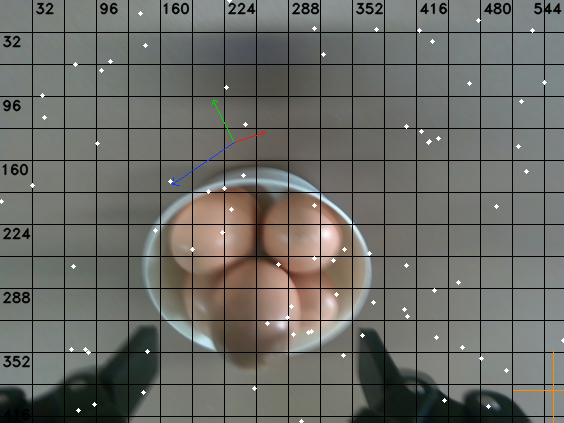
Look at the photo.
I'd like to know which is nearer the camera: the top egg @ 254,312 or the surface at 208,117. The closer one is the top egg @ 254,312.
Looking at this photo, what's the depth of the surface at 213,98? Its depth is about 177 mm.
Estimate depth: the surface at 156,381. The camera is 280 mm from the surface at 156,381.
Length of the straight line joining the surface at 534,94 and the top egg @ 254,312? It comes to 184 mm.
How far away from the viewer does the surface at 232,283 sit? I'd say 162 mm.
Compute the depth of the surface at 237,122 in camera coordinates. I'd estimate 183 mm.
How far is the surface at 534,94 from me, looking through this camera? Estimated at 180 mm.
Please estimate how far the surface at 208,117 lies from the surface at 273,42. I get 50 mm.
